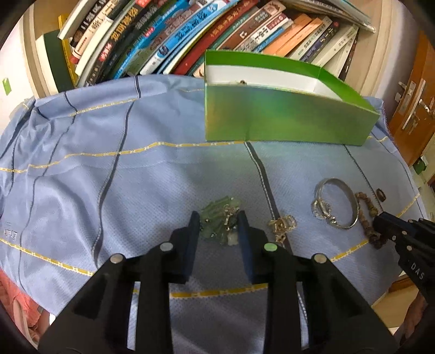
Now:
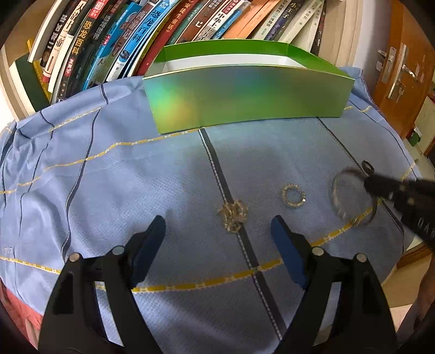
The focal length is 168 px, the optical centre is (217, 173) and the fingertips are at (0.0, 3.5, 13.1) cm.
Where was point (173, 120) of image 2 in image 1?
[222, 129]
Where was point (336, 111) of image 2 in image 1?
[359, 140]
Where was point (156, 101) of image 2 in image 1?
[213, 110]
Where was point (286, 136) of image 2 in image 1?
[320, 159]
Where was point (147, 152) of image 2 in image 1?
[194, 157]
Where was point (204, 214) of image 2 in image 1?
[255, 224]
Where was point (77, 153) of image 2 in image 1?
[106, 144]
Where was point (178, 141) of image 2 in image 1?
[227, 151]
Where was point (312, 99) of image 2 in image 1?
[344, 129]
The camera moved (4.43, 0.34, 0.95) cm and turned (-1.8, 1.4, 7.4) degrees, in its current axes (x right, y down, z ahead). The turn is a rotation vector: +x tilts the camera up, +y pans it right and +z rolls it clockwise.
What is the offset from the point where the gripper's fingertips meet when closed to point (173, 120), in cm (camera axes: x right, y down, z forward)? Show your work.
Match in image 1: (222, 129)
Lens distortion: too large to triangulate
Depth by eye ~ 17.3 cm
Right of the camera ~ -4.9 cm
Down from the camera ~ -5.8 cm
Offset = (right, down, depth) - fingertips = (-4.9, -5.8, 17.3) - (0.0, 3.5, 13.1) = (-4.9, -9.3, 4.2) cm
Between the fingers? no
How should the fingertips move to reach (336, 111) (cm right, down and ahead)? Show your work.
Match in image 1: (359, 140)
Lens distortion: too large to triangulate
Depth by eye ~ 19.6 cm
Right of the camera ~ 18.1 cm
Down from the camera ~ -9.5 cm
Offset = (right, down, depth) - fingertips = (18.1, -9.5, 19.6) - (0.0, 3.5, 13.1) = (18.1, -13.0, 6.5) cm
Between the fingers? no
